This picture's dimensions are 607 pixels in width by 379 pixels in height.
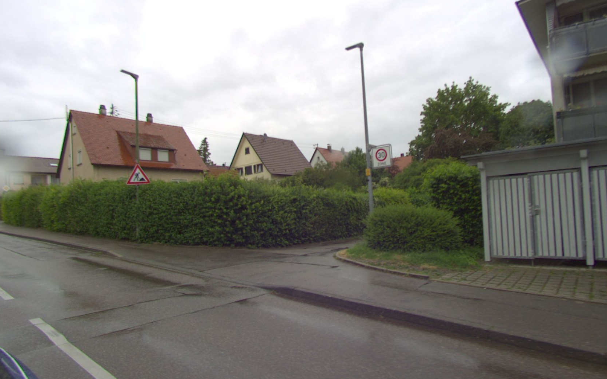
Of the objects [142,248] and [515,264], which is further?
[142,248]

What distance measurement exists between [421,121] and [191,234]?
3321cm

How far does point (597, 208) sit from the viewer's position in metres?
6.36

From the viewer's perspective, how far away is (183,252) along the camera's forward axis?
12451 millimetres

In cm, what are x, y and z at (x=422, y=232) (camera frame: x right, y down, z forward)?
(281, 100, 849)

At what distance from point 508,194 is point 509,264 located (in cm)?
140

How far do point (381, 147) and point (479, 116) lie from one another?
29348mm

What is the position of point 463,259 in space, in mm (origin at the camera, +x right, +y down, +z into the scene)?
(3367, 1430, 7538)

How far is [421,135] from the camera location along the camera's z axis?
3837cm

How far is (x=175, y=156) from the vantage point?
35.9m

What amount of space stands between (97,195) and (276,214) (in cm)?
794

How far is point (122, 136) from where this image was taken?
33576mm

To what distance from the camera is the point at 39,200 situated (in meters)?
22.6

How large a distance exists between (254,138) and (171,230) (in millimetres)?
36346

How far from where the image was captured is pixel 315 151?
5789 cm

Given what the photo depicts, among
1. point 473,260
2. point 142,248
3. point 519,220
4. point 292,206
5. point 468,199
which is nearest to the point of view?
point 519,220

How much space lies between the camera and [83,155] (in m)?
31.0

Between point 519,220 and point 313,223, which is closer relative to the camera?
point 519,220

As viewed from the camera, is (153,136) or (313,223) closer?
(313,223)

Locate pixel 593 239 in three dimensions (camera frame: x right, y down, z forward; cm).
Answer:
(521, 87, 637)

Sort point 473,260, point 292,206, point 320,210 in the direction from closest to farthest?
1. point 473,260
2. point 292,206
3. point 320,210

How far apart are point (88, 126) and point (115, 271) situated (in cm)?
2287

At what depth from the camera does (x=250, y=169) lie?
154 ft
